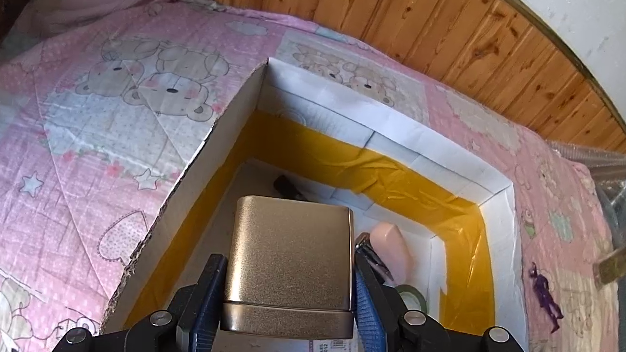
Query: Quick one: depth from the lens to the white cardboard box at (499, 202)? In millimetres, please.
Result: Approximately 205 millimetres.
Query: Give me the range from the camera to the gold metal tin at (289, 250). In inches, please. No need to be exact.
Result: I'd say 4 inches.
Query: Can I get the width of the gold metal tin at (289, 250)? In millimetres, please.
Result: About 47 millimetres across.
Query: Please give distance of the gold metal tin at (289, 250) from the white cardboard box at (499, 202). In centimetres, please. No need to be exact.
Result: I'd say 21 centimetres.
